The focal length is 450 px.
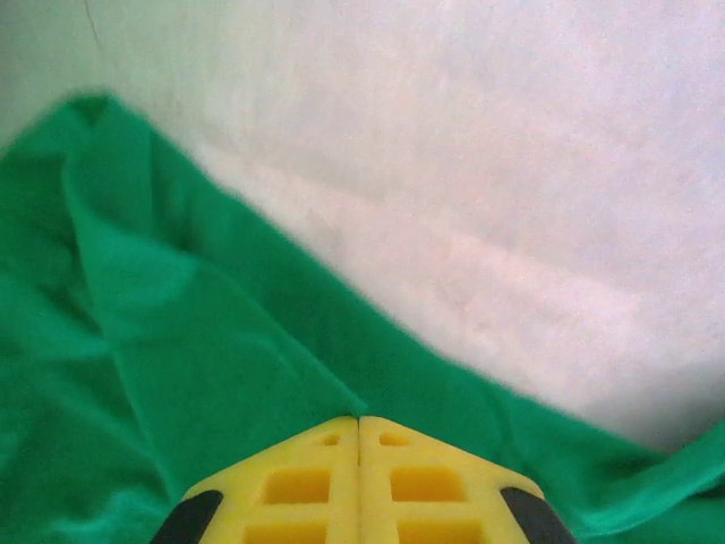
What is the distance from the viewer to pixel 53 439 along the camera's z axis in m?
0.128

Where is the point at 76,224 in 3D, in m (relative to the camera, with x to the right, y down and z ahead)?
(-0.077, -0.013, 0.122)

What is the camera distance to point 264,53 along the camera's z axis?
13.7 cm

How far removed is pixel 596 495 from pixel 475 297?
0.070m

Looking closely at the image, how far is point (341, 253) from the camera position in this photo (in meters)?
0.142

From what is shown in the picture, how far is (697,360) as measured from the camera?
0.159m

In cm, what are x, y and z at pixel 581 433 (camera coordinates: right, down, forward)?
(7.4, 5.3, 14.5)

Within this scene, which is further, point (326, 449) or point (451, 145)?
point (451, 145)

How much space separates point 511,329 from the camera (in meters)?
0.150

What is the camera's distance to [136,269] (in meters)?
0.125

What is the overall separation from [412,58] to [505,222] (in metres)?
0.062

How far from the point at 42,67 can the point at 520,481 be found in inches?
6.35

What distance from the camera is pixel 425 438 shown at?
3.11 inches

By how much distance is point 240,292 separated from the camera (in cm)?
12.9

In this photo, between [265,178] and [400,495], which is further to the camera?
[265,178]

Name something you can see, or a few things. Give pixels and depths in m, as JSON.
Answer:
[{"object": "green cloth", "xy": [171, 341], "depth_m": 0.128}]

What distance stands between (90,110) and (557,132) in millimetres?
149

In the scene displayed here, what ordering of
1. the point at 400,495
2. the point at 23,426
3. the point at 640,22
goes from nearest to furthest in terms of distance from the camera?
the point at 400,495
the point at 23,426
the point at 640,22
